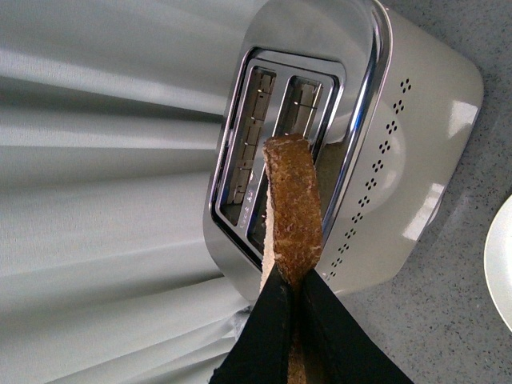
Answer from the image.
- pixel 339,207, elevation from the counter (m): 0.172
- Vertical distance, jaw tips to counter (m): 0.273
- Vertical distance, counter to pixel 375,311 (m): 0.000
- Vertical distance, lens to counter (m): 0.338
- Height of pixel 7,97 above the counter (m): 0.350
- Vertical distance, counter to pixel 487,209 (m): 0.000
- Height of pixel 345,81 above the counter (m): 0.180
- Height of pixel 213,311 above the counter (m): 0.103
